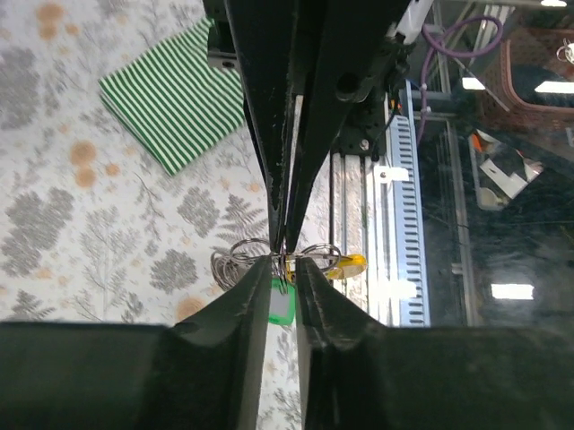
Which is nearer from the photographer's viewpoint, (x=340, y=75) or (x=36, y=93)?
(x=340, y=75)

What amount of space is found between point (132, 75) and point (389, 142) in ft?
1.338

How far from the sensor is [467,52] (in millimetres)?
600

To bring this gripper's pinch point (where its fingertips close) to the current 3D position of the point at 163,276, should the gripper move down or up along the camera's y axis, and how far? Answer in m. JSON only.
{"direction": "down", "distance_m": 0.057}

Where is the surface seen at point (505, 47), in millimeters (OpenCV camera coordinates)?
(381, -303, 607)

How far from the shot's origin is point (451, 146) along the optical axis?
542mm

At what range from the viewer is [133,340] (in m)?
0.033

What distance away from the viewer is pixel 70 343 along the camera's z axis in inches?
1.27

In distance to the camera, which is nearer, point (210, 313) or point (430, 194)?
point (210, 313)

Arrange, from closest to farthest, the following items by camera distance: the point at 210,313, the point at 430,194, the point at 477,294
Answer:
the point at 210,313, the point at 477,294, the point at 430,194

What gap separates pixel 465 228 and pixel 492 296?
3.89 inches

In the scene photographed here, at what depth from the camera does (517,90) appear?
0.580 m

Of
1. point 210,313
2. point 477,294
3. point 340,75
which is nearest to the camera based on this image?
point 210,313

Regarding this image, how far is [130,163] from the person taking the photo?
0.509 metres

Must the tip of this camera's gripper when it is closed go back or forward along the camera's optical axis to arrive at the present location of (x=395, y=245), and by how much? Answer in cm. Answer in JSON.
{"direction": "forward", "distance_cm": 34.1}

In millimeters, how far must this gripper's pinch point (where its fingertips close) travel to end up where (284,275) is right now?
15

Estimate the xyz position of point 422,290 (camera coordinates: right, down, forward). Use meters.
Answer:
(0.182, 0.097, 0.472)

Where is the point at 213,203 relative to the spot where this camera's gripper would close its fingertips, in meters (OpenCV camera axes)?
(-0.104, -0.041, 0.347)

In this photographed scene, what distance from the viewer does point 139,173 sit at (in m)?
0.505

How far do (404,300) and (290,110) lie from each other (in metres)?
0.407

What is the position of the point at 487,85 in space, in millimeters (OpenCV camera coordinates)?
(334, -226, 580)

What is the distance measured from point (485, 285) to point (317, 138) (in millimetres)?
455

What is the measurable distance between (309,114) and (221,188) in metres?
0.399

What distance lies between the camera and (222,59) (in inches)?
6.27

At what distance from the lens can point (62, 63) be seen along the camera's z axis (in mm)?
556

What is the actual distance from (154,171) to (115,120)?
0.110 metres

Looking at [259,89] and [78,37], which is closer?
[259,89]
